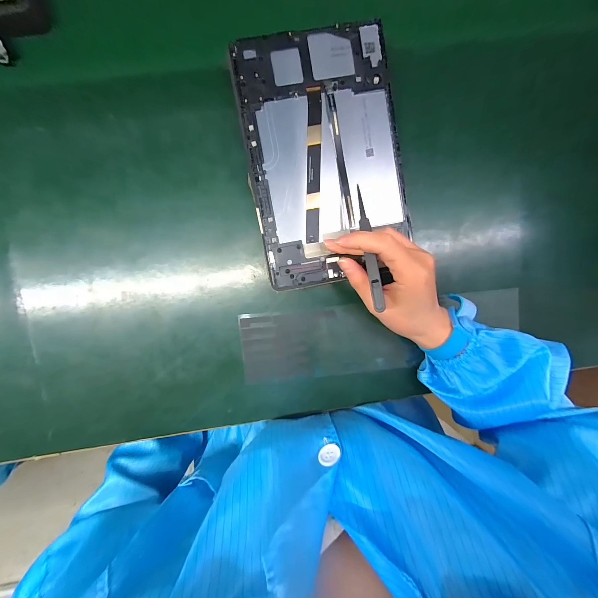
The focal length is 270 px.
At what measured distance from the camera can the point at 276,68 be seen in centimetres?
26.2

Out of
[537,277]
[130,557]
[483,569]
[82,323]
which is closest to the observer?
[483,569]

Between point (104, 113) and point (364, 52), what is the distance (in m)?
0.276

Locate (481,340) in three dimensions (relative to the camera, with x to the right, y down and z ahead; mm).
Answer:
(183, 41, 268)

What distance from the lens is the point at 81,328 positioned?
29.7 cm

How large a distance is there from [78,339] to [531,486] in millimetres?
434

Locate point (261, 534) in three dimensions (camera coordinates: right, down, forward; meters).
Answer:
(-0.026, 0.163, 0.185)

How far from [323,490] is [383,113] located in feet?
1.130

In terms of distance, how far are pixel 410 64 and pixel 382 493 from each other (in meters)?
0.466

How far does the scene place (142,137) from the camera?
0.942 feet

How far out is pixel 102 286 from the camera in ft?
0.971

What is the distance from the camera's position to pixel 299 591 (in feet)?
0.504

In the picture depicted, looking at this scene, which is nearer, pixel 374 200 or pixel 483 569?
pixel 483 569

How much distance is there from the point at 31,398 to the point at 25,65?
354 mm

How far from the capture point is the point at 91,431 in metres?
0.308

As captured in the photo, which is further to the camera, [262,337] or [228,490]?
[262,337]

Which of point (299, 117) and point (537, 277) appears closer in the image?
point (299, 117)

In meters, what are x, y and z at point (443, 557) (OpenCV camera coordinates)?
(0.091, 0.164, 0.169)

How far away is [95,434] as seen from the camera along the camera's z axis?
1.008ft

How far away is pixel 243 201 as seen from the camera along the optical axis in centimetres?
30.0

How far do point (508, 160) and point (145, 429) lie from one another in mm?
517

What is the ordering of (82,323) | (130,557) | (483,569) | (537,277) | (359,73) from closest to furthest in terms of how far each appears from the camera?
(483,569) → (130,557) → (359,73) → (82,323) → (537,277)

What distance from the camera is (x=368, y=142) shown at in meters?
0.273
